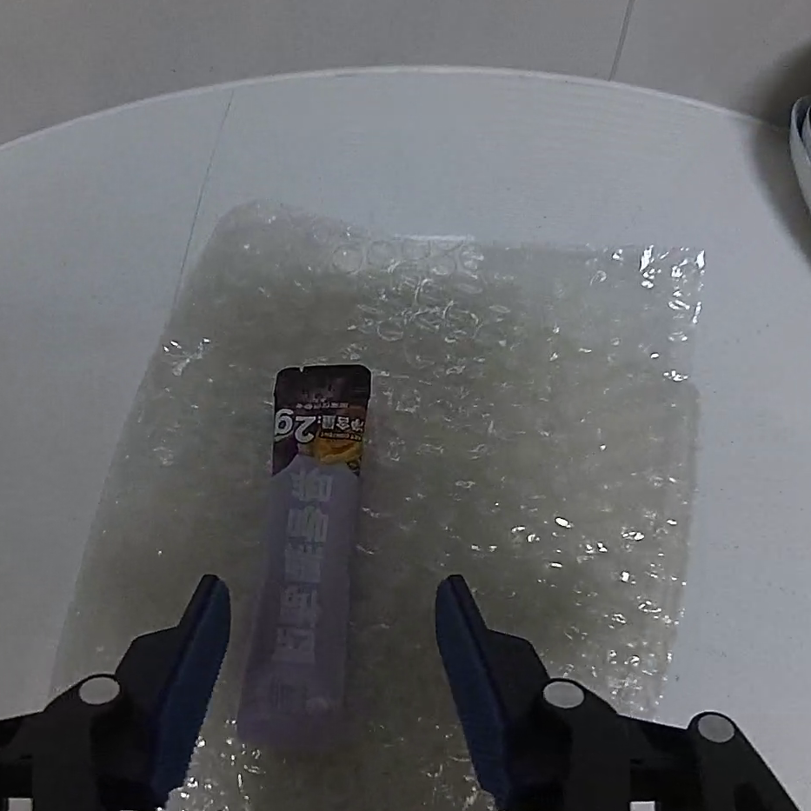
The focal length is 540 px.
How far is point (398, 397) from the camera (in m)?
0.15
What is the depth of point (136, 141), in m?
0.22
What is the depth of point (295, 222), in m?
0.18
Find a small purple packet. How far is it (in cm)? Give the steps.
Pixel: (292, 682)
Endpoints: (266, 551), (350, 558)
Apparent span = sqrt((350 - 266)^2 + (558 - 551)^2) = 84 px
Real span: about 2.1 cm
Depth = focal length * real span / apparent span = 540 * 2.1 / 84 = 13.5 cm
